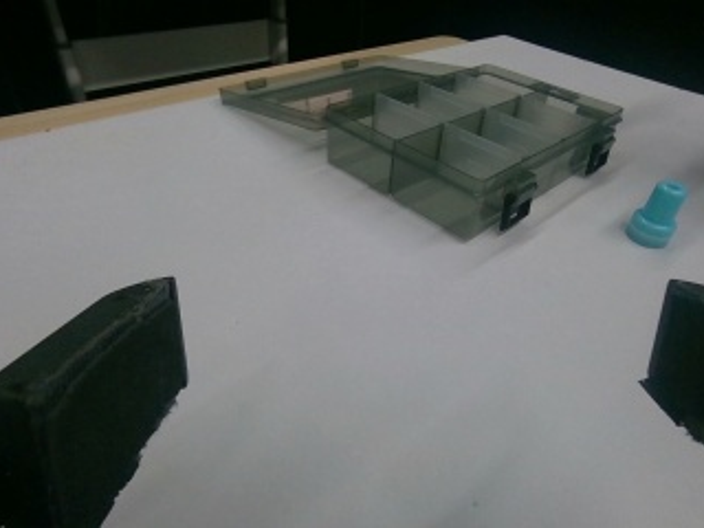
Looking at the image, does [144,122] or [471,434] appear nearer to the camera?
[471,434]

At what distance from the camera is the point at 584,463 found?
17.6 centimetres

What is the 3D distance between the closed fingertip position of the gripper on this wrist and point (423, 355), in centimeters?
10.7

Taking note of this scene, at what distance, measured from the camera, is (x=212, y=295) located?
236mm

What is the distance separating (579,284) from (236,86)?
33.8 centimetres

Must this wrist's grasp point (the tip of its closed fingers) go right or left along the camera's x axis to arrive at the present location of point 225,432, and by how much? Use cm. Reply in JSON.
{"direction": "left", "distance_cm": 6.2}

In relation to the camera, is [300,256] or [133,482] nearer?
[133,482]

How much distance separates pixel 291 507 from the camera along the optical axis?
160 mm

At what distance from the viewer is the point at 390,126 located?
1.141ft

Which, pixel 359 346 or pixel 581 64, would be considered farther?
pixel 581 64

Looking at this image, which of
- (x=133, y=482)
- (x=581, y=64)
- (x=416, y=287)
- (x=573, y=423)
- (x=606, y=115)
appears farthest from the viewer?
(x=581, y=64)

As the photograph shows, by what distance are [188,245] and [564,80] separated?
45.2cm

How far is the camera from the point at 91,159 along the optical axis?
1.084 feet

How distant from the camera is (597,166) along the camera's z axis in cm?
35.1

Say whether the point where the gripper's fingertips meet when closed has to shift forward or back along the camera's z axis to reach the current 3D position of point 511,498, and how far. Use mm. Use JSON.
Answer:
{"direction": "forward", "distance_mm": 52}

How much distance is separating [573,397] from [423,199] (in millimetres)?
144

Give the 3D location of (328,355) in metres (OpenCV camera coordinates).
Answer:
(-0.010, 0.040, 0.210)

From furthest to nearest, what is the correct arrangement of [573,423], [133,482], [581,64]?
1. [581,64]
2. [573,423]
3. [133,482]

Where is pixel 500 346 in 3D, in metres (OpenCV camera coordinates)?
(0.069, 0.038, 0.219)

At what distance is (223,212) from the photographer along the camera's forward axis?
29.1 cm

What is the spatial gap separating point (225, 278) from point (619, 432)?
192mm

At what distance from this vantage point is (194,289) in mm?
239

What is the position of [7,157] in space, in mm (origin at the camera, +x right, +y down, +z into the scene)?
(-228, -71, 325)

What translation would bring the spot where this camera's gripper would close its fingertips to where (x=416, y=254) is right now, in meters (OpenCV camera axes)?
(0.022, -0.013, 0.156)

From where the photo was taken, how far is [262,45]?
112.8 cm

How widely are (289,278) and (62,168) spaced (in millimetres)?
185

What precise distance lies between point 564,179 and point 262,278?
0.23 metres
